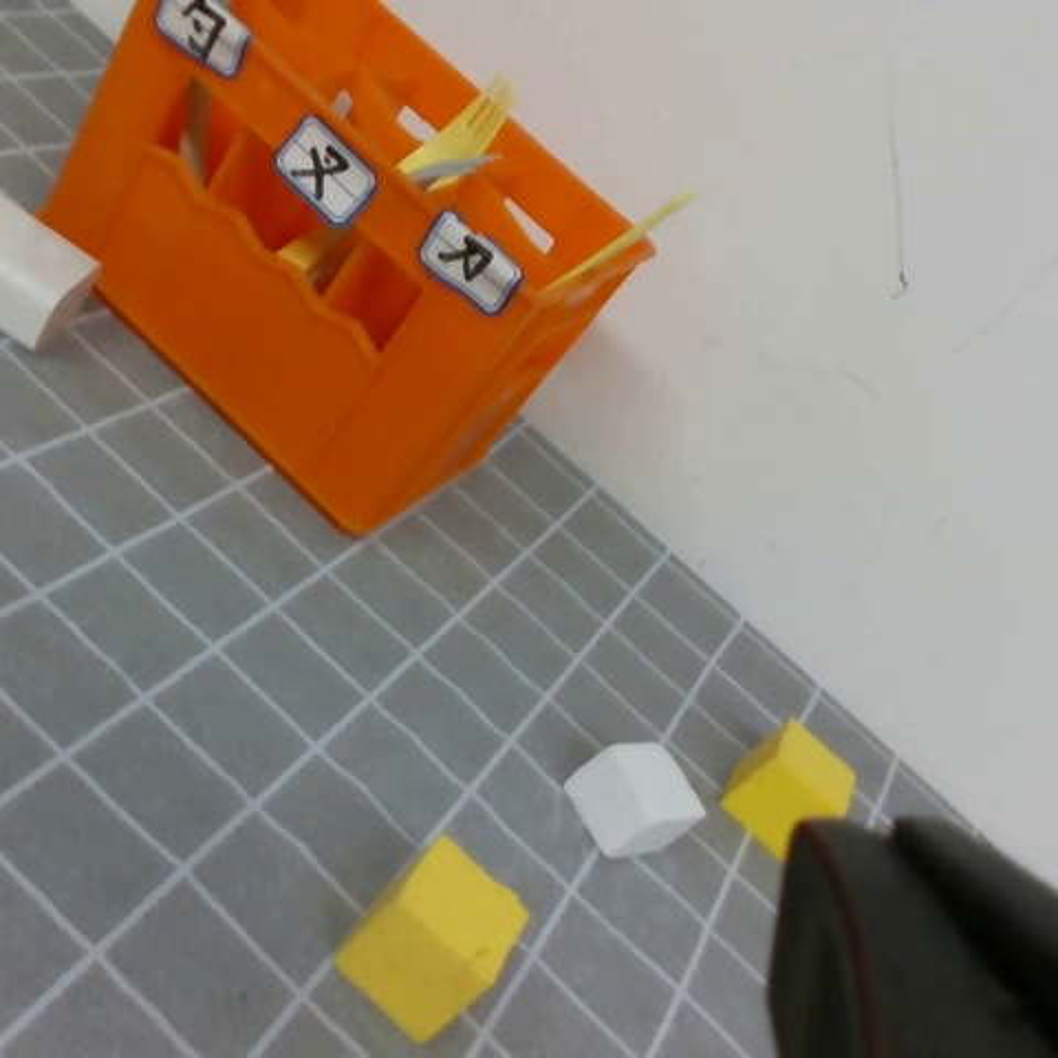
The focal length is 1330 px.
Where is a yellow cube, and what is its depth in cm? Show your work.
Pixel: (433, 942)
Opposite edges: (374, 1004), (494, 880)
Span in pixels = sqrt((494 - 374)**2 + (1004 - 880)**2) = 173 px
Physical span ~ 4.8 cm
Depth = focal length * physical span / span in pixels = 1330 * 4.8 / 173 = 36.9 cm
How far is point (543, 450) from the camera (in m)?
0.661
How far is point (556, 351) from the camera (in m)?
0.544
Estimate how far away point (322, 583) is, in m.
0.494
